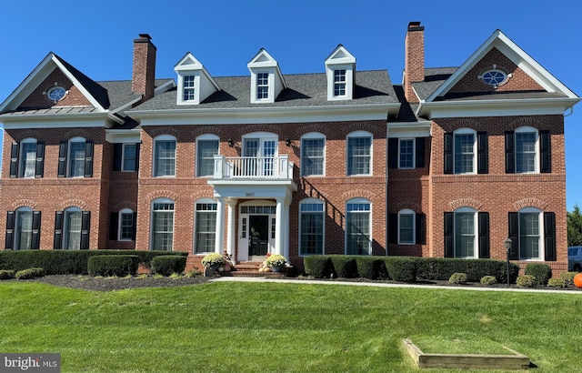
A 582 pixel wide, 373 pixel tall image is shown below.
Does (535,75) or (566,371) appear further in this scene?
(535,75)

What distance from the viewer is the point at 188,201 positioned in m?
20.7

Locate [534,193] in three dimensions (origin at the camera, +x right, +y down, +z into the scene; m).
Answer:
(9.48, 0.27, 18.36)

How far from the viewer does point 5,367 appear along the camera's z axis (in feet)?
28.3

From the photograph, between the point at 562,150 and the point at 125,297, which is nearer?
the point at 125,297

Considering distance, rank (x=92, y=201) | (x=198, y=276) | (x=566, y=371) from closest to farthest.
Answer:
(x=566, y=371), (x=198, y=276), (x=92, y=201)

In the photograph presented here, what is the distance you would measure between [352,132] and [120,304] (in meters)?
11.5

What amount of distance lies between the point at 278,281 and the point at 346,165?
6.53 m

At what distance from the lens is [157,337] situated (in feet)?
34.8

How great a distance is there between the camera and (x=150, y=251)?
1908cm

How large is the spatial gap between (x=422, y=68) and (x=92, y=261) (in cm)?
1629

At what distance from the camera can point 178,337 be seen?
34.7 ft

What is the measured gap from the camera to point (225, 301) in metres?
12.7

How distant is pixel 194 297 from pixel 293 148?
9.06 m

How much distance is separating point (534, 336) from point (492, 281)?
587 centimetres

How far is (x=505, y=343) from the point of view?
32.0 ft

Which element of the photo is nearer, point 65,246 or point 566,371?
point 566,371

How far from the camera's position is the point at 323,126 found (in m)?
20.1

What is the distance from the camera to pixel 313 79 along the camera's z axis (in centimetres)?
2281

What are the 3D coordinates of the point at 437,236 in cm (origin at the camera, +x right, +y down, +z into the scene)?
(584, 201, 1872)

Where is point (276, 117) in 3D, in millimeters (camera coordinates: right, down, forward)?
(-613, -2986, 20484)

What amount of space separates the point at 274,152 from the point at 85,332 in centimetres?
1131

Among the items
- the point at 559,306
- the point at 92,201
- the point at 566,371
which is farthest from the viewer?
the point at 92,201
